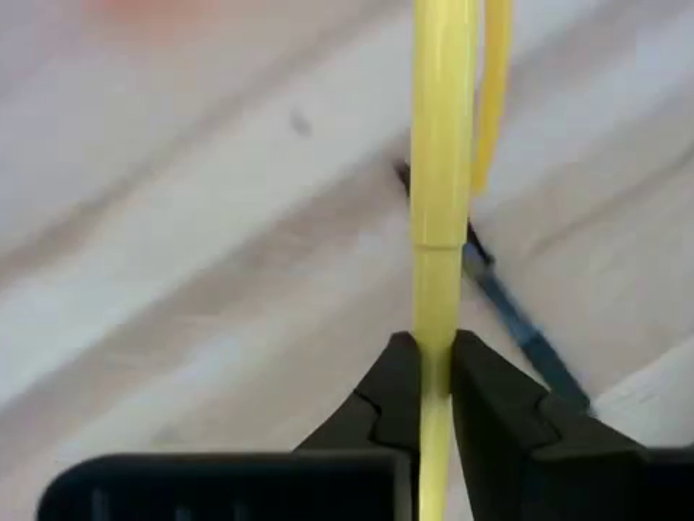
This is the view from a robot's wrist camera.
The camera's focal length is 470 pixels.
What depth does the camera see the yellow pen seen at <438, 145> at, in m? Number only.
0.083
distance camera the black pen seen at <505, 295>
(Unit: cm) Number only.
18.8
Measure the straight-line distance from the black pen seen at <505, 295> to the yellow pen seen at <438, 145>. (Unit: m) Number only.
0.121
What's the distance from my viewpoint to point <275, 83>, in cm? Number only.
18.9
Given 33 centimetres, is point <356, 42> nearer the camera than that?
yep
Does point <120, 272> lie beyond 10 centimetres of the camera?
yep
